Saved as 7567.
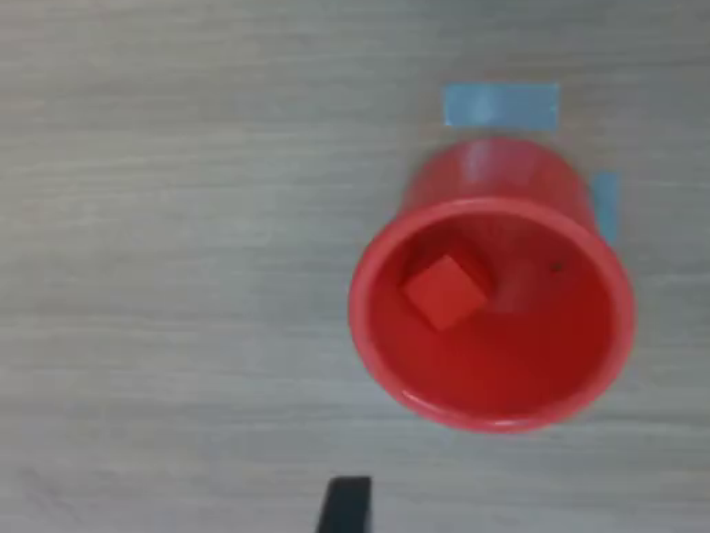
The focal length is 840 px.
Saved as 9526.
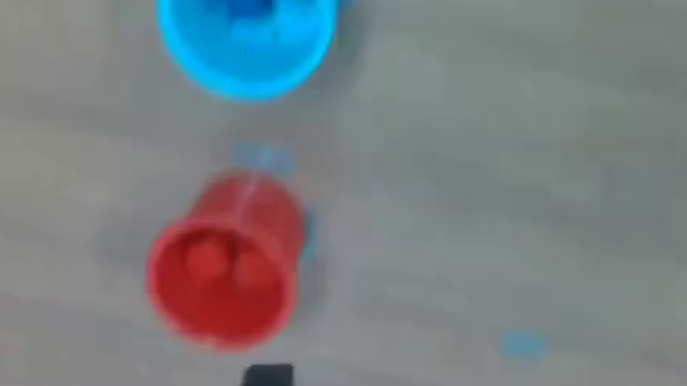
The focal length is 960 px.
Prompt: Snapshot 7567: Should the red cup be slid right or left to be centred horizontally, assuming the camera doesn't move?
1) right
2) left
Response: 2)

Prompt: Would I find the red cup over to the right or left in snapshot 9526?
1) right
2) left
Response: 2)

